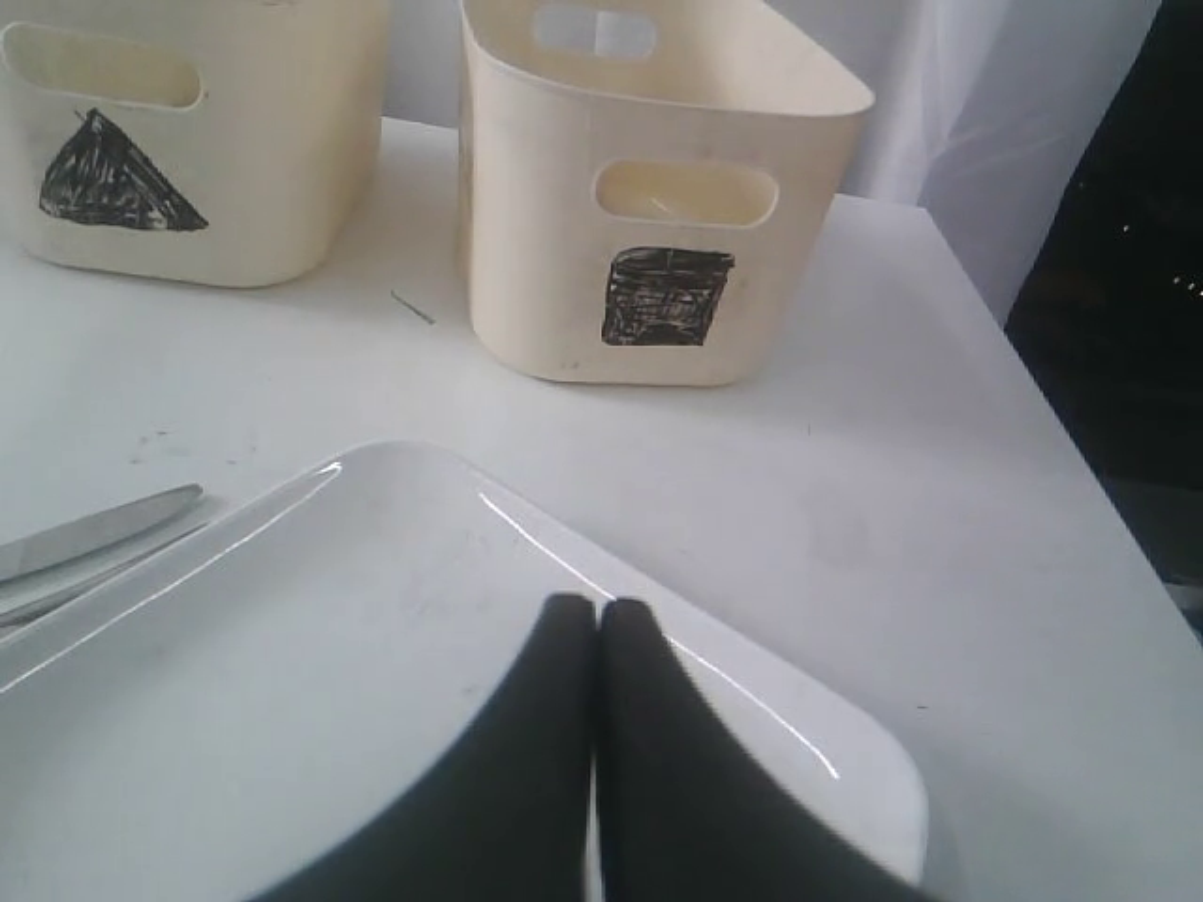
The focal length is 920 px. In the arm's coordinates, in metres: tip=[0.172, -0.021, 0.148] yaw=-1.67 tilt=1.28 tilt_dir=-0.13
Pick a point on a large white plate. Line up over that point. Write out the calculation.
Large white plate: pixel (374, 658)
Where the gripper would land: below the picture
Gap right in the picture: about -0.053 m
Gap up in the picture: about 0.109 m
Picture right, in the arm's axes = (cos(yaw), sin(yaw)) = (cos(-1.67), sin(-1.67)) = (-0.099, -0.995)
Picture up, in the arm's axes = (-sin(yaw), cos(yaw)) = (0.995, -0.099)
Move = gap right * picture right + gap up * picture up = -0.053 * (-0.099, -0.995) + 0.109 * (0.995, -0.099) = (0.114, 0.042) m
New position = tip + move = (0.172, -0.021) + (0.114, 0.042) = (0.286, 0.021) m
Distance to move = sqrt(0.114^2 + 0.042^2) = 0.121 m
Already lined up (within 0.02 m)? 0.121 >= 0.02, so no
